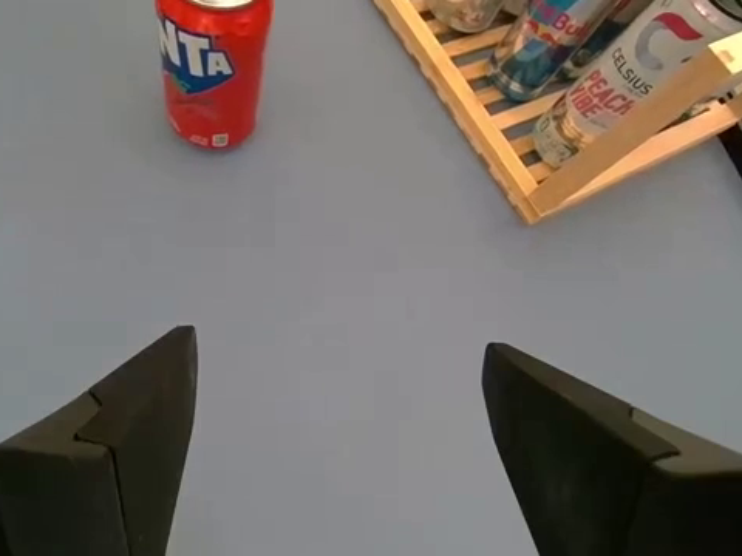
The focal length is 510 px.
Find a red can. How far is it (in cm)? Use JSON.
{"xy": [212, 30], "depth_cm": 26.6}
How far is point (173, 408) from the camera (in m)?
0.076
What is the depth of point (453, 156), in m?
0.403
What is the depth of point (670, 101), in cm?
26.9
